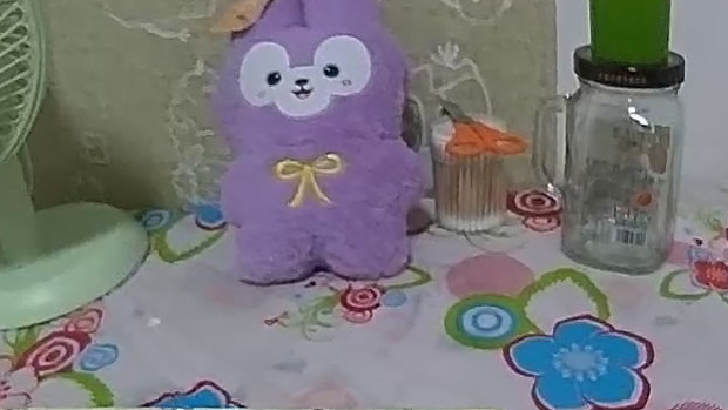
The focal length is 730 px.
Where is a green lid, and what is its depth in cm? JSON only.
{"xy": [629, 13], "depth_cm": 37.9}
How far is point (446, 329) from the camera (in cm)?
43.2
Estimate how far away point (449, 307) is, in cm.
45.0
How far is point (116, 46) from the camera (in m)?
0.560
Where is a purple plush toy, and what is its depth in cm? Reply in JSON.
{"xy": [323, 182], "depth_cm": 46.3}
